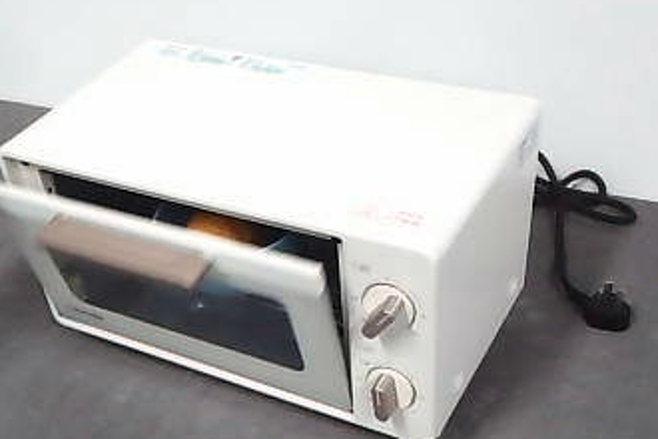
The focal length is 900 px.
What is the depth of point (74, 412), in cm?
75.1
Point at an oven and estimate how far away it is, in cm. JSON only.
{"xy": [411, 140], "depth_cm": 63.2}
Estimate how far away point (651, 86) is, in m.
0.827
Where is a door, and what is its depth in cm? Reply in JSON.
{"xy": [162, 260], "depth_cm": 62.3}
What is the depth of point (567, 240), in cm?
86.3
